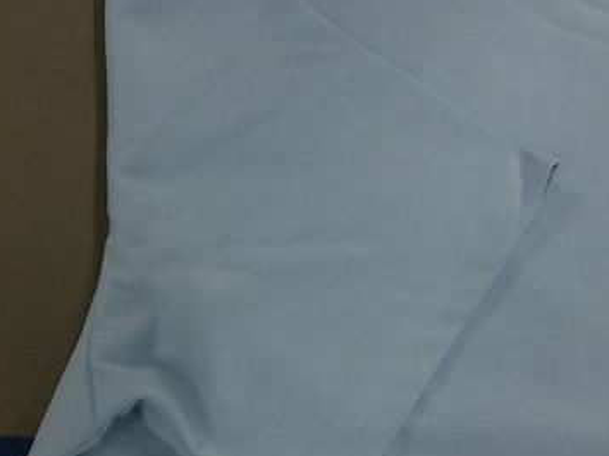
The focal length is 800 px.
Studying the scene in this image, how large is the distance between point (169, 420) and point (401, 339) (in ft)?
0.291

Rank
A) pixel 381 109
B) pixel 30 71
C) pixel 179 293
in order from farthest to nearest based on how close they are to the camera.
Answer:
pixel 381 109 > pixel 30 71 > pixel 179 293

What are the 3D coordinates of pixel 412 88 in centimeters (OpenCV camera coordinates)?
(4.5, -5.9, 33.6)

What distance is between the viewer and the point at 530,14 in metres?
0.363

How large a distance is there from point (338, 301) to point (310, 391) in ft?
0.115

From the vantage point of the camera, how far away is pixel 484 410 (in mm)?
294

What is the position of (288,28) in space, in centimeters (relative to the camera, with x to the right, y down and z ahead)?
(-0.7, -8.4, 33.5)

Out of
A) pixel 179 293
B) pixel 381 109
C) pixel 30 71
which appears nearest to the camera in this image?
pixel 179 293

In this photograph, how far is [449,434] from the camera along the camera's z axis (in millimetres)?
288

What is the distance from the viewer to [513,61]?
1.155ft

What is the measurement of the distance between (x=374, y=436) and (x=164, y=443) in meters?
0.072

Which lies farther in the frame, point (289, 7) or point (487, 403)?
point (289, 7)

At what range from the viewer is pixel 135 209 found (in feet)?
0.961

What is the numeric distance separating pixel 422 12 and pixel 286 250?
129 millimetres

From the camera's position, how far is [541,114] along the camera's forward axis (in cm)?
34.5

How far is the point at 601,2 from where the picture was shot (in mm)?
374

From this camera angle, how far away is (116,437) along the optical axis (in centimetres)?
26.6

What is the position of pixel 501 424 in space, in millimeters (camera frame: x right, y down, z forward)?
(71, 71, 294)

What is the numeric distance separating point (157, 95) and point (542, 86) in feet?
0.545

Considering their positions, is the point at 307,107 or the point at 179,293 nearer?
the point at 179,293

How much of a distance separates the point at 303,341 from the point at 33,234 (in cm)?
10.5

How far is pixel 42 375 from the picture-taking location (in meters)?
0.270
